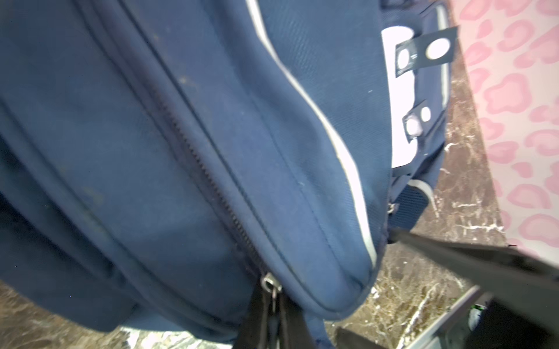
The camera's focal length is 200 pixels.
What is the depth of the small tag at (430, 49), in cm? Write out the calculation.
Actual span ≈ 5.3 cm
Edge pixels: (394, 60), (454, 43)
Span in the image = √((454 − 394)² + (60 − 43)²) = 62 px
Depth = focal length × actual span / span in the image = 200 × 5.3 / 62 = 17.1 cm
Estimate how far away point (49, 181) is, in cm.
7.2
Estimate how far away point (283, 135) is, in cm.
7.3
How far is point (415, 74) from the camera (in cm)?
14.9
